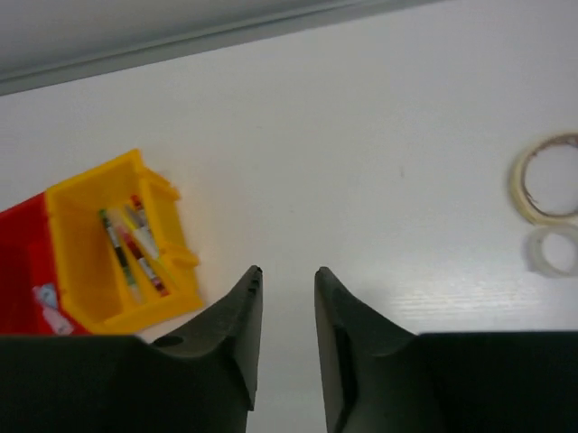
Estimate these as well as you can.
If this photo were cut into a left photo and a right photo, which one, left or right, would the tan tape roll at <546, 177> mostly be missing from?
Left

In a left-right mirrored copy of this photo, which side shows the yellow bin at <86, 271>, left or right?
Right

